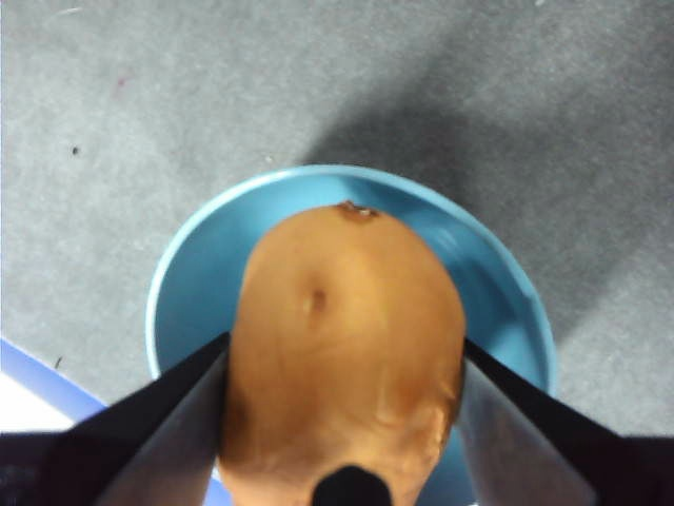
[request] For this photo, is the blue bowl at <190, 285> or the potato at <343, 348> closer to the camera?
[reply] the potato
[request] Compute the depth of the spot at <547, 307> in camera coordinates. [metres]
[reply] about 0.175 metres
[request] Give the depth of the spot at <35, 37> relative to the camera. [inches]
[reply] about 7.1 inches
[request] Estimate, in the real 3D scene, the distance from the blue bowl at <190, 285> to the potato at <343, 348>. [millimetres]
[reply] about 74 millimetres
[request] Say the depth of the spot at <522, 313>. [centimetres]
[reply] about 13.6 centimetres
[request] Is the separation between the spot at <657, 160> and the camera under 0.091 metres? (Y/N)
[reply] N
